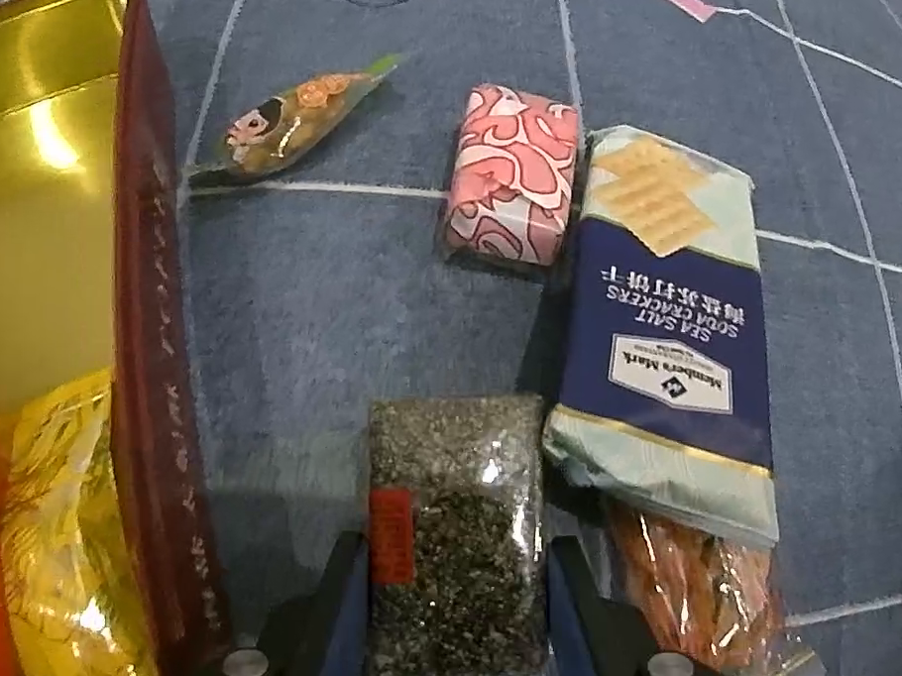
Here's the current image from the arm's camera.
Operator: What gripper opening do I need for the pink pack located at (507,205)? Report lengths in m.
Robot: 0.031 m
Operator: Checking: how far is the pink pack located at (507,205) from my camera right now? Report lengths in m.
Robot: 0.149 m
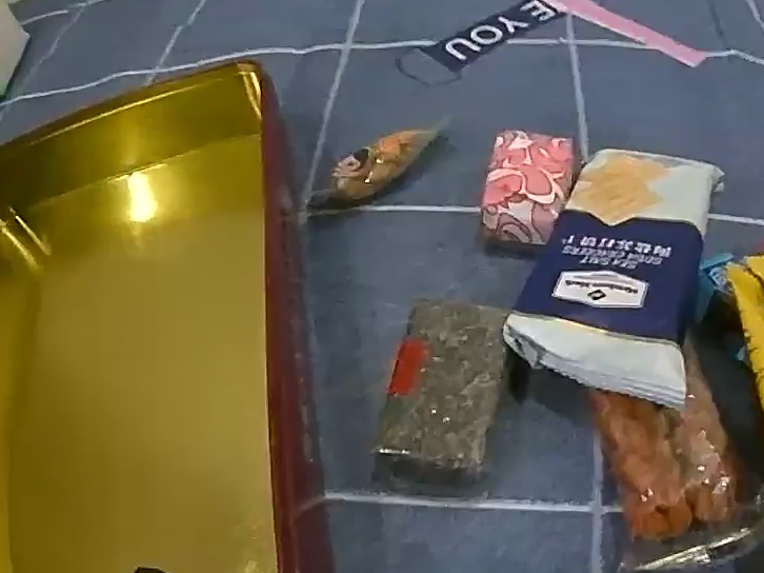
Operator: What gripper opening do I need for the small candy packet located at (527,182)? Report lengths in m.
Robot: 0.032 m
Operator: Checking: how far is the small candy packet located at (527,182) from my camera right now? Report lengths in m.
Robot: 0.240 m
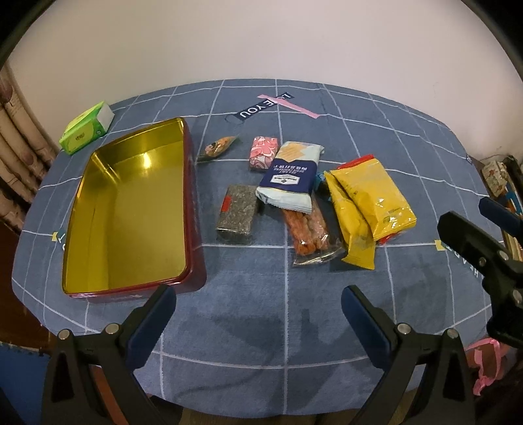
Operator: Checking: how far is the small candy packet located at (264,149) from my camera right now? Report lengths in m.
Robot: 0.243 m
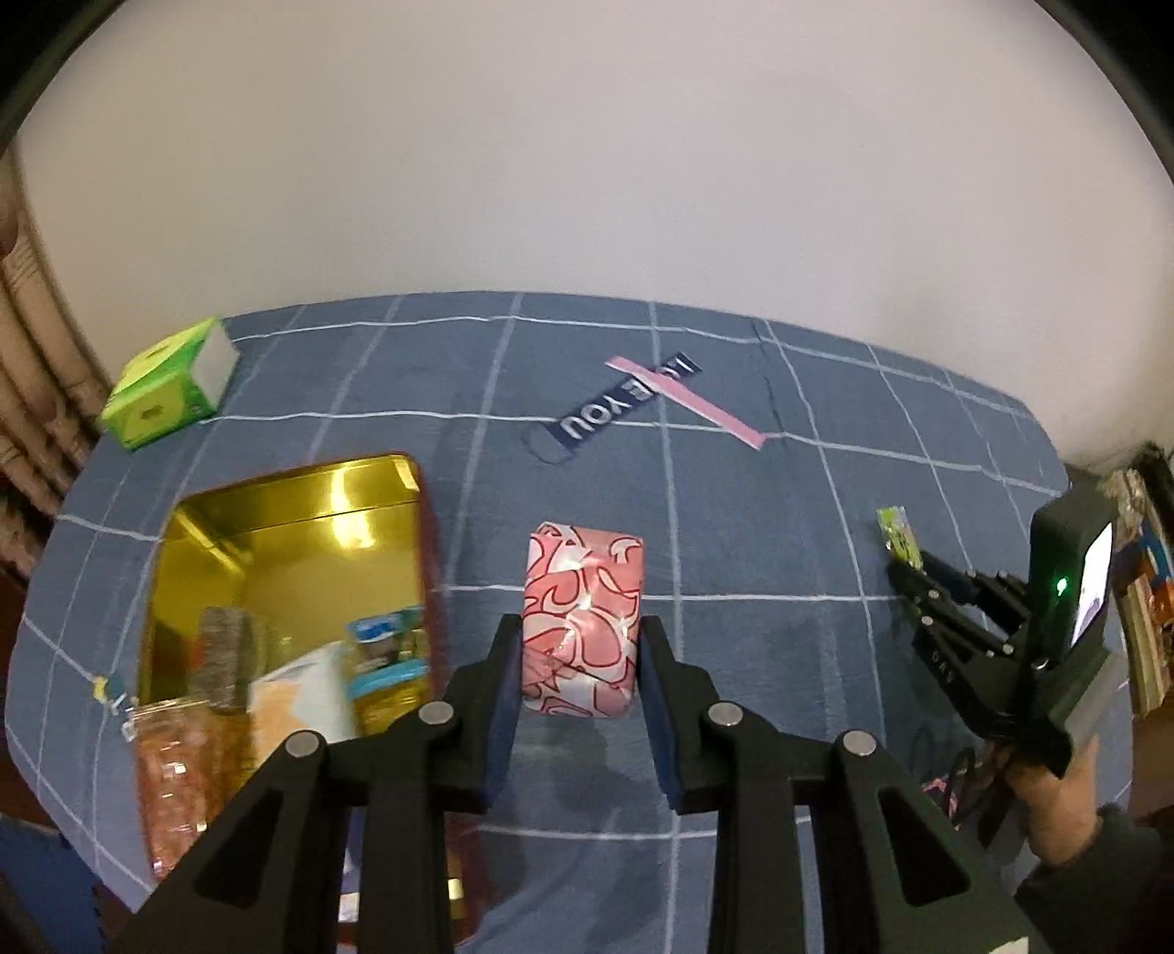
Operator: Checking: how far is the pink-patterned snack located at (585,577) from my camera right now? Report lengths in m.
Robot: 0.116 m
